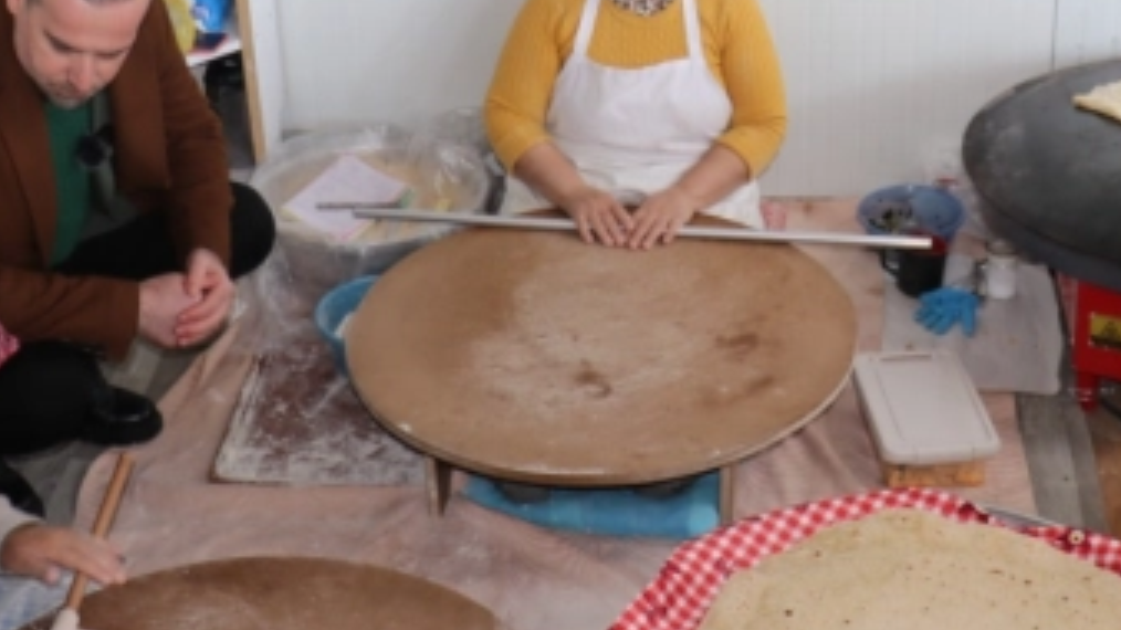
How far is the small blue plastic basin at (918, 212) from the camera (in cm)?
383.2
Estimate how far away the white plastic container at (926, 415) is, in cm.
324.6
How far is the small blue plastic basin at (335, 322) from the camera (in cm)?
350.4
